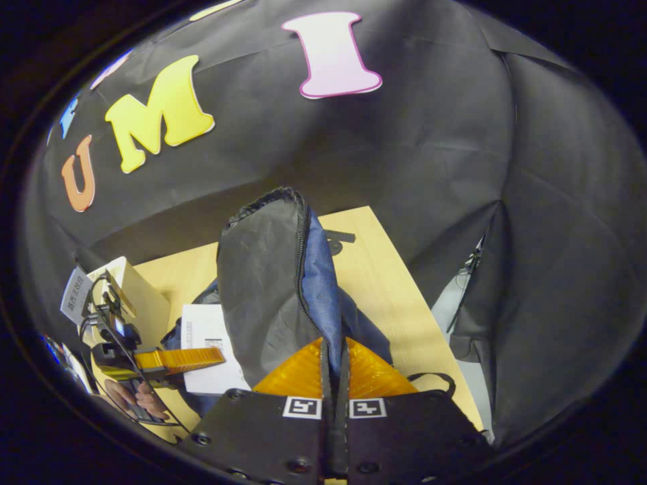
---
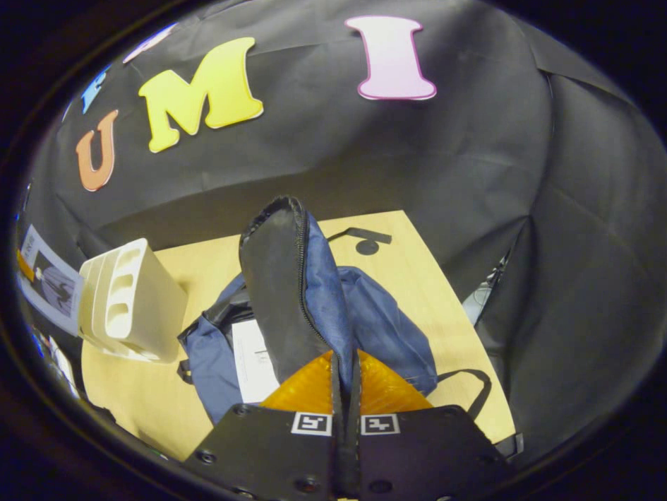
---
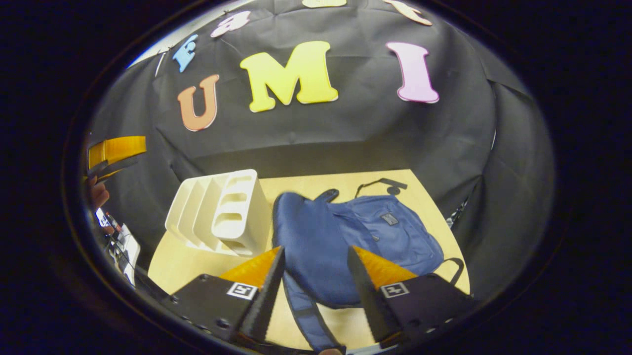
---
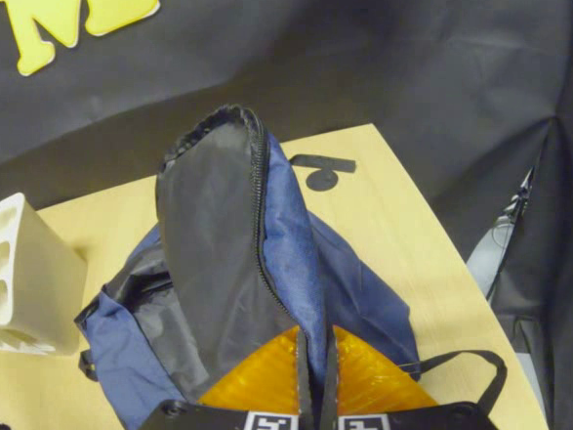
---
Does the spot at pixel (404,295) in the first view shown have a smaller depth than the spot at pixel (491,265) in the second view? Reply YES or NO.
YES
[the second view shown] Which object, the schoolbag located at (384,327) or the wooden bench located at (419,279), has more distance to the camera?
The wooden bench
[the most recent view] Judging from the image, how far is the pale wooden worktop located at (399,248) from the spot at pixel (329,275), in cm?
Approximately 13.3 cm
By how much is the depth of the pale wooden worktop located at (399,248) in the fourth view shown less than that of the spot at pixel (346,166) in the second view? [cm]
11.6 cm
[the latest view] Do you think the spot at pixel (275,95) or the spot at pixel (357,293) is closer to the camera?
The spot at pixel (357,293)
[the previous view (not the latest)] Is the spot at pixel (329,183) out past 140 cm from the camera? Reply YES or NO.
NO
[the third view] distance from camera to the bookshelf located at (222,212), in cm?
Approximately 39.0 cm
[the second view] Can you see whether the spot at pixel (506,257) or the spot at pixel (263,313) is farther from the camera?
The spot at pixel (506,257)
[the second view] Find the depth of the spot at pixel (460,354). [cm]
Approximately 30.9 cm
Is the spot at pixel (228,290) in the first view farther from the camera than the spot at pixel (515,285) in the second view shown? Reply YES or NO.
NO
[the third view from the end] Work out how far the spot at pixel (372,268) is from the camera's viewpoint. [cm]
Approximately 50.2 cm
